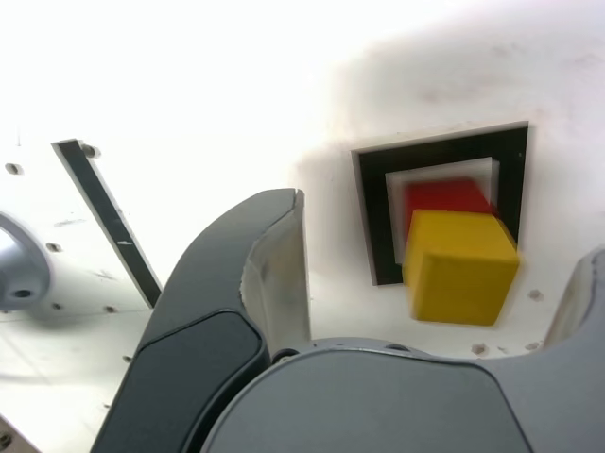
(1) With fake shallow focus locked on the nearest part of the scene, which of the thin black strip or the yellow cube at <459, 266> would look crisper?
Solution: the yellow cube
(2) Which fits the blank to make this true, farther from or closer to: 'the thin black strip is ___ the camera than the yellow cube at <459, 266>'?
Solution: farther from
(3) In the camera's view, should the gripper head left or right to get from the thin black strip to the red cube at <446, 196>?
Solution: right
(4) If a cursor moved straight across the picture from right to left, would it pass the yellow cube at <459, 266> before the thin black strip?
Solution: yes
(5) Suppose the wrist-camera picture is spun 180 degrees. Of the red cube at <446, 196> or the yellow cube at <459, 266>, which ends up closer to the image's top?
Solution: the yellow cube
